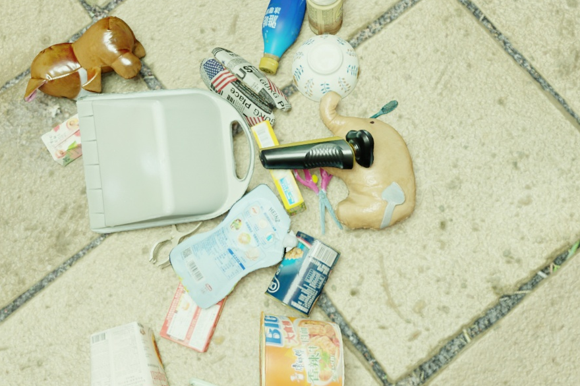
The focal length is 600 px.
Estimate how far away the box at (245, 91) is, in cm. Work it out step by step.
Opposite edges: (203, 60), (274, 122)
Physical size ~ 15.5 cm
Apparent size = sqrt((274 - 203)**2 + (122 - 60)**2) = 94 px
Depth = focal length * physical size / apparent size = 600 * 15.5 / 94 = 98.9 cm
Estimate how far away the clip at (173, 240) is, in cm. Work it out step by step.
Opposite edges: (198, 221), (158, 268)
Physical size ~ 9.8 cm
Apparent size = sqrt((198 - 158)**2 + (268 - 221)**2) = 62 px
Depth = focal length * physical size / apparent size = 600 * 9.8 / 62 = 94.8 cm
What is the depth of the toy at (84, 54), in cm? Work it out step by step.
Opposite edges: (24, 98), (136, 37)
Physical size ~ 21.0 cm
Apparent size = sqrt((136 - 24)**2 + (98 - 37)**2) = 128 px
Depth = focal length * physical size / apparent size = 600 * 21.0 / 128 = 98.4 cm
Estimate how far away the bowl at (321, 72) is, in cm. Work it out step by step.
Opposite edges: (291, 67), (359, 67)
Physical size ~ 11.0 cm
Apparent size = 359 - 291 = 68 px
Depth = focal length * physical size / apparent size = 600 * 11.0 / 68 = 97.1 cm
